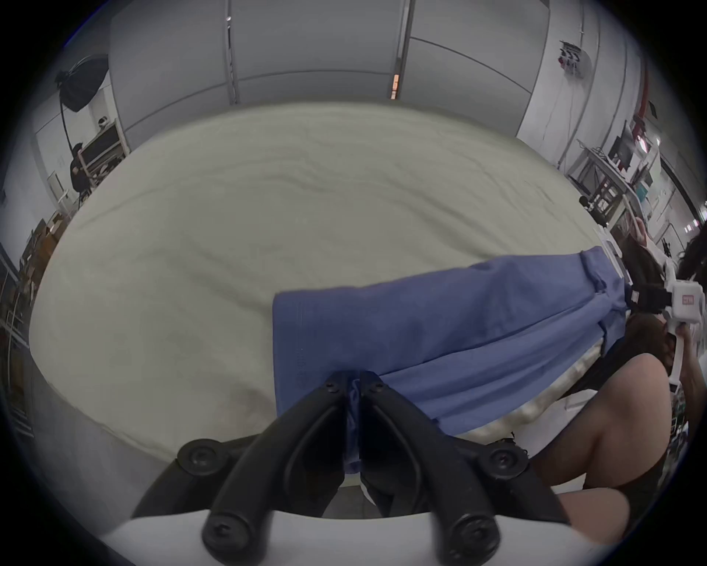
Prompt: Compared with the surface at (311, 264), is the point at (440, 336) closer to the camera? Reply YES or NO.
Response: YES

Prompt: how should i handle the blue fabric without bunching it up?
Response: hold it by two corners or edges and keep it gently taut while you move it, then lay it down flat.

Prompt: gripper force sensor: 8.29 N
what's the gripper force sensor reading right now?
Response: 8.29 N

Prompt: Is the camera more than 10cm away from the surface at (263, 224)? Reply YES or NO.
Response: YES

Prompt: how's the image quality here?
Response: it's a bit dim and soft, with strong fisheye distortion and dark corners.

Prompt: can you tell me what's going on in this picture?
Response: a black gripper is holding one end of a piece of blue fabric over a table with a pale cover, while a person sits at the right near another handheld device at the cloth's far end.

